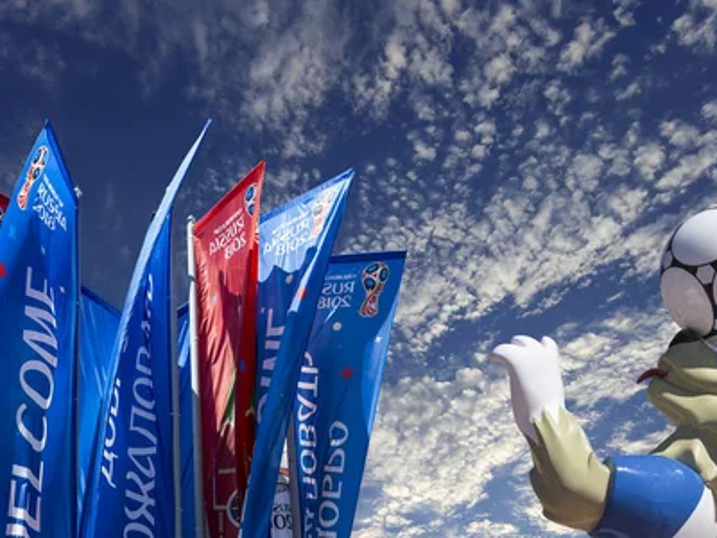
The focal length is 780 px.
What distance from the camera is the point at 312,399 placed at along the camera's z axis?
13.2m

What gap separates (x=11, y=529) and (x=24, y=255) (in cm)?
323

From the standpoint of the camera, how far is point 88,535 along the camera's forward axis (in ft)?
34.1

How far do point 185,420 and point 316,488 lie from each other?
8.04ft

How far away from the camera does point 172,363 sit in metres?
11.9

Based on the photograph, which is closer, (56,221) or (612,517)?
(612,517)

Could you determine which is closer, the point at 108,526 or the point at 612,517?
the point at 612,517

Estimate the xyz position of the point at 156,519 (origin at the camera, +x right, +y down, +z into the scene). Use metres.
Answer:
(-2.83, 3.51, 10.93)

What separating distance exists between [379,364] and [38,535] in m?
6.17

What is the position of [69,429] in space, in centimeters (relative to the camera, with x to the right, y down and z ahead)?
(-352, 195, 949)

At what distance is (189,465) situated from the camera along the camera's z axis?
40.5 ft

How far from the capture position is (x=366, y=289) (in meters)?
13.9

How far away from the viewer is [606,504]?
173 inches

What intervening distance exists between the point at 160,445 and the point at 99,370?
541 centimetres

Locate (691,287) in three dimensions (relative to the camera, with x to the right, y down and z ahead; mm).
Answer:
(2229, 126, 5173)

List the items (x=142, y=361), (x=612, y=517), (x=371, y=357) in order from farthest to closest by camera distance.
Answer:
(x=371, y=357)
(x=142, y=361)
(x=612, y=517)

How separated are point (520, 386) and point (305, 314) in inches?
239

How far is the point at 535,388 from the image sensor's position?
4.46 metres

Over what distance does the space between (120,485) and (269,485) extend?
2.19 meters

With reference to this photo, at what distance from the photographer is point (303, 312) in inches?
407

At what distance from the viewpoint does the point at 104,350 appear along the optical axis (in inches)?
654

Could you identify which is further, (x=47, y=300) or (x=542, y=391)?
(x=47, y=300)

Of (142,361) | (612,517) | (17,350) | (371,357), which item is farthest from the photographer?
(371,357)
